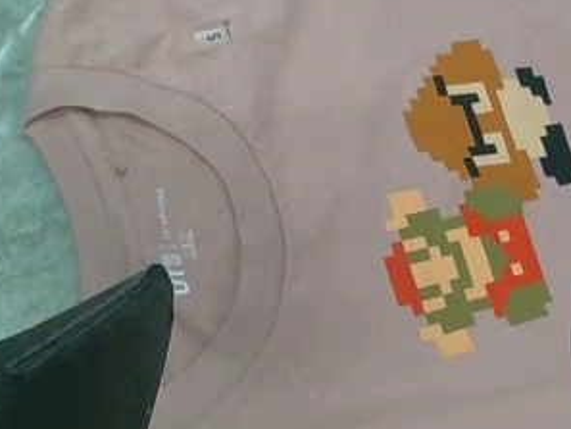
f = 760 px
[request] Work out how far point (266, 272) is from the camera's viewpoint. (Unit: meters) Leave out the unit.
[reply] 0.377
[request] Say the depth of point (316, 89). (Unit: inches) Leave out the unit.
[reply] 16.4
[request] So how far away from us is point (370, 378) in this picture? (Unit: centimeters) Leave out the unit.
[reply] 37.6
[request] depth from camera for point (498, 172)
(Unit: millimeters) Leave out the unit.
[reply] 439
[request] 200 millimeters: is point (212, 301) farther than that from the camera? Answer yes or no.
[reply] yes
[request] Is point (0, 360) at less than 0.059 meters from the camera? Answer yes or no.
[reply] no
